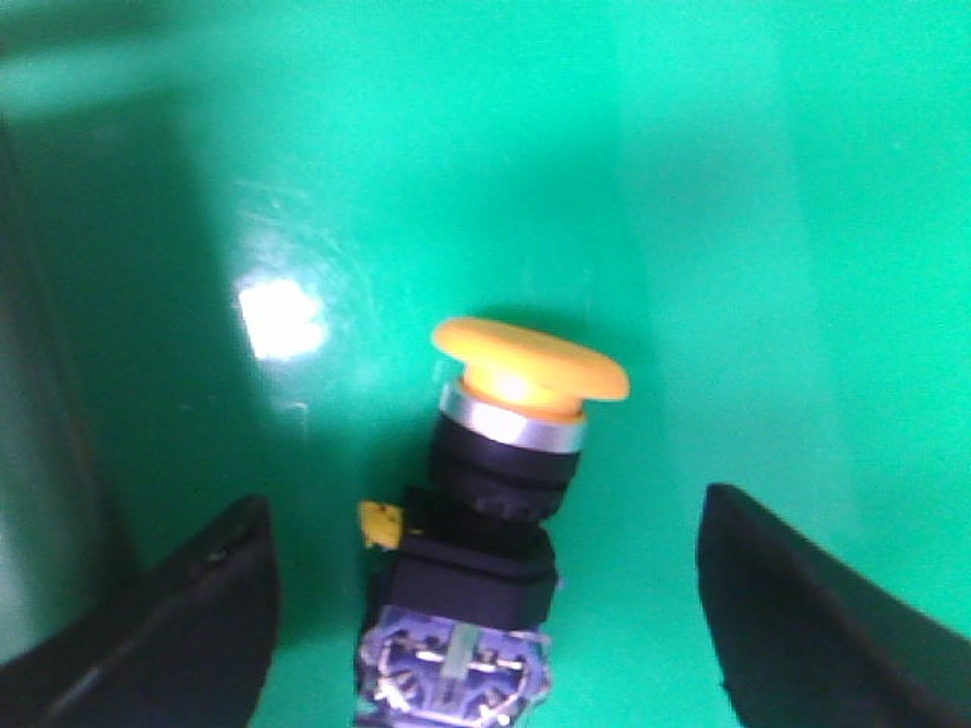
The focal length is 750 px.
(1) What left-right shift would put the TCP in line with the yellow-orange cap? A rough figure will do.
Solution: right by 6 mm
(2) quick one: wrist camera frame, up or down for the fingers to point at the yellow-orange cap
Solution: up
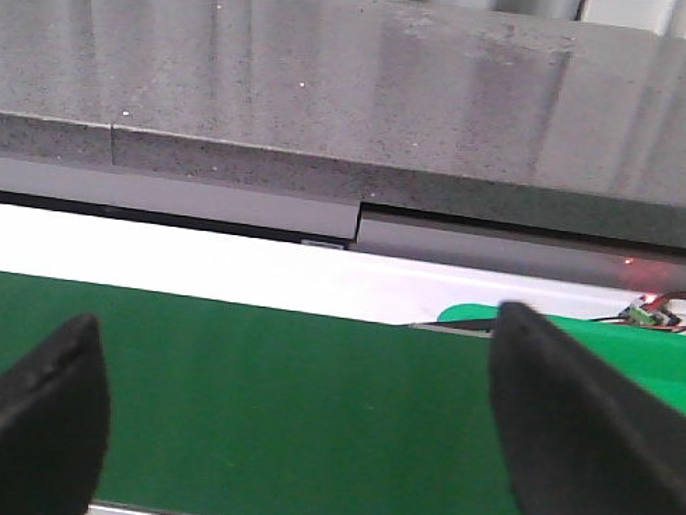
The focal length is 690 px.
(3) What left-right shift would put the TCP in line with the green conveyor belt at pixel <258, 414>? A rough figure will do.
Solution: left by 22 mm
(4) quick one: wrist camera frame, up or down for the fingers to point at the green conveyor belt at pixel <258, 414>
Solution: down
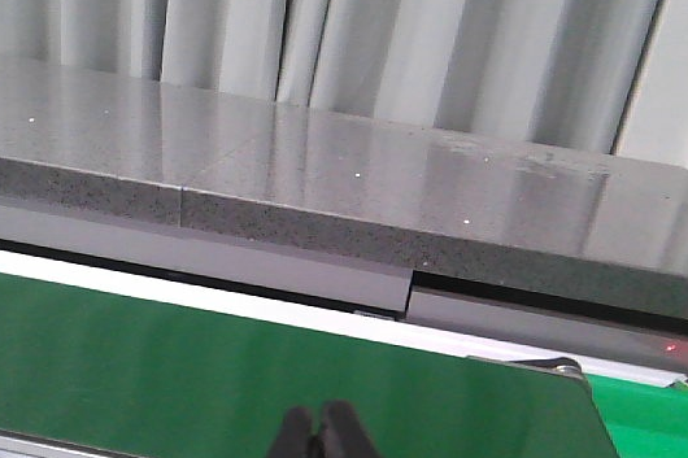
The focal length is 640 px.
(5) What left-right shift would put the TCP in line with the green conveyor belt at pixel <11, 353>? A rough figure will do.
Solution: left by 169 mm
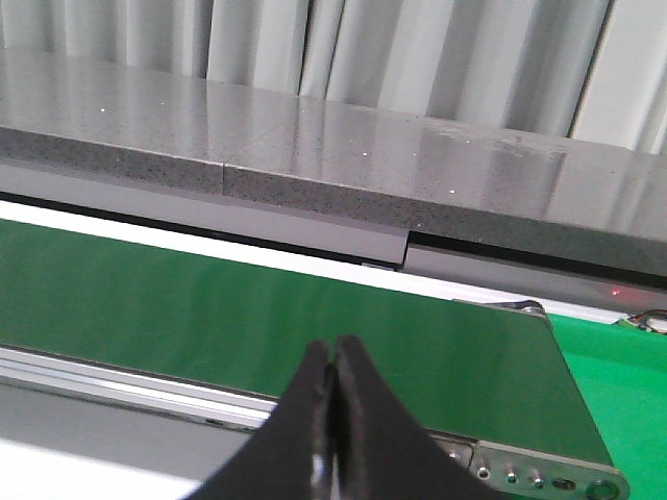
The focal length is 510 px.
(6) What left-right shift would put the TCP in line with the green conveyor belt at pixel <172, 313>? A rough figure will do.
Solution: left by 111 mm
